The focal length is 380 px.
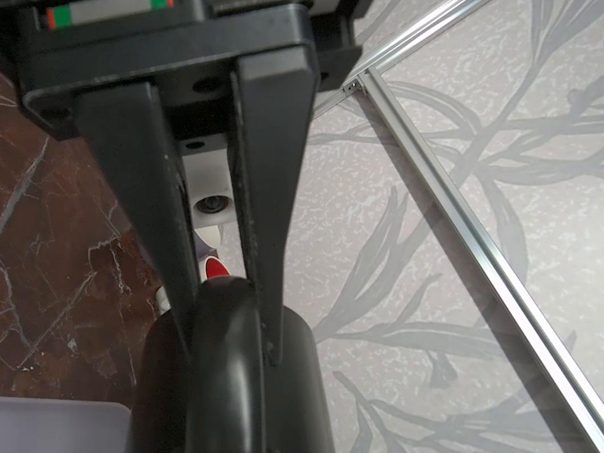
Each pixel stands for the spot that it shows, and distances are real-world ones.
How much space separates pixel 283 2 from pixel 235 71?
0.02 meters

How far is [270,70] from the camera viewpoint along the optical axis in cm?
9.1

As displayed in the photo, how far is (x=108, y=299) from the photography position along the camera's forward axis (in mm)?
371

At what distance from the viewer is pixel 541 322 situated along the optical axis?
0.53 meters

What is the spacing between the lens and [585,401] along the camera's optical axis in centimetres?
49.5

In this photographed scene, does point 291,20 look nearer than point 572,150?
Yes

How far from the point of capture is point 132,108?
84mm

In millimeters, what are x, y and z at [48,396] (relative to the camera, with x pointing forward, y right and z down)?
(257, -200, 126)

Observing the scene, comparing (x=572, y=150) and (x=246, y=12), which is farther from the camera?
(x=572, y=150)

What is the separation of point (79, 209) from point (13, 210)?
9.0 centimetres

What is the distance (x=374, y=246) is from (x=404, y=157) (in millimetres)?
156

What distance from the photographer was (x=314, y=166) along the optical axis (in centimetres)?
76.5

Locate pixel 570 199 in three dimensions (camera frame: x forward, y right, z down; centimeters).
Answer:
(61.3, 35.3, -3.1)

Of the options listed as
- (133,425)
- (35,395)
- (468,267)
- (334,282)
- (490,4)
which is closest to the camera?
(133,425)

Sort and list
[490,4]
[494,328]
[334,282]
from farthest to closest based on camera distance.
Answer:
1. [490,4]
2. [334,282]
3. [494,328]

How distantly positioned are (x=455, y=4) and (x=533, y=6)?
113mm

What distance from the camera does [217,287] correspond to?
98 millimetres

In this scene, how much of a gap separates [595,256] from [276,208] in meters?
0.61

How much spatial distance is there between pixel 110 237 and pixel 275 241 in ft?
1.30

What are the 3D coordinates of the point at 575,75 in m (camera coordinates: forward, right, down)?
(0.671, 0.385, -0.204)

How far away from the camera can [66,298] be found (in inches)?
12.48

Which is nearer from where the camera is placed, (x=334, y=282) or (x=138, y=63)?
(x=138, y=63)

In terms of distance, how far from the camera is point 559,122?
0.66 meters
